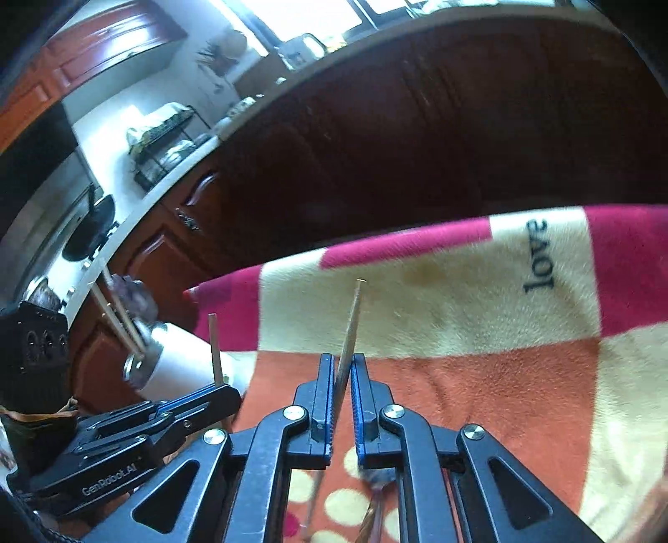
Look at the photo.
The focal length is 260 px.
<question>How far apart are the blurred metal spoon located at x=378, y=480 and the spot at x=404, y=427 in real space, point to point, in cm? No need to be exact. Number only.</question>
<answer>12</answer>
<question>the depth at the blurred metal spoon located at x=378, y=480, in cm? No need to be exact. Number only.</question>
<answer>15</answer>
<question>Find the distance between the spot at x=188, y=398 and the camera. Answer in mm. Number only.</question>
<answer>126</answer>
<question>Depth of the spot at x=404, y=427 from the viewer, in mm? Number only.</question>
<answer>70</answer>
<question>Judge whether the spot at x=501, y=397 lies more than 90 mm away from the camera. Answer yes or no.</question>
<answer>Yes.</answer>
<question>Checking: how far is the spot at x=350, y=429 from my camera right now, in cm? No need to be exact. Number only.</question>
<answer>19</answer>
